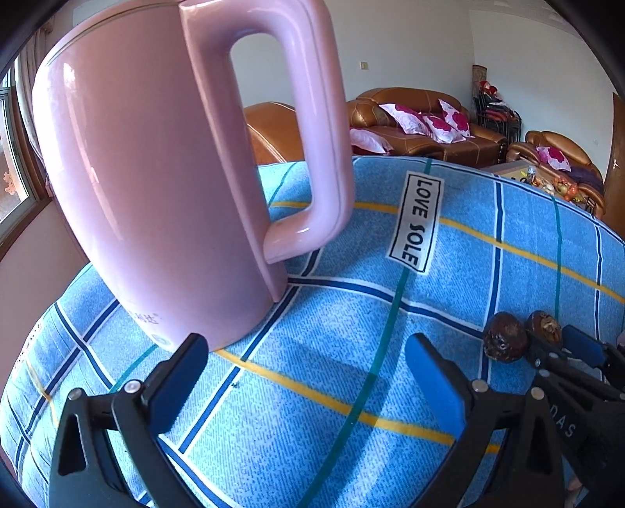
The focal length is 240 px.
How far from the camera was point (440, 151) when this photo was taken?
1530 mm

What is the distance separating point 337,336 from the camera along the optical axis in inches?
5.74

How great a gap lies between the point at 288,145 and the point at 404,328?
0.79 m

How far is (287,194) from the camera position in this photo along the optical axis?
0.25 m

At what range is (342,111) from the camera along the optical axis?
0.291 ft

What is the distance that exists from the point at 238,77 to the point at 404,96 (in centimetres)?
162.6

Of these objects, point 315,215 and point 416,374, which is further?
point 315,215

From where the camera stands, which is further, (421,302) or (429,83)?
(429,83)

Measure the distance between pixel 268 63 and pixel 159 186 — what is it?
2116mm

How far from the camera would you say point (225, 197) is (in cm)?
11.3

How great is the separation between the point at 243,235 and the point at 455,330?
0.487 ft

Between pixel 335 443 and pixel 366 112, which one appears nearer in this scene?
pixel 335 443

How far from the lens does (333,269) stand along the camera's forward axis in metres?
0.18

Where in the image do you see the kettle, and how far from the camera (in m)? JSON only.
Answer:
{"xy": [156, 187], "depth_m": 0.087}

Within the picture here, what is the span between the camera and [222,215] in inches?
4.59

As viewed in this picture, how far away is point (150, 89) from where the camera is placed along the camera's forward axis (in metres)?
0.06

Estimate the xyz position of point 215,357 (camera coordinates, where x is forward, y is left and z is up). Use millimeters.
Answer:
(151, 63, -63)

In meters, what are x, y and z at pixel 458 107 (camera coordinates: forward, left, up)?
(2.071, -1.945, 2.041)
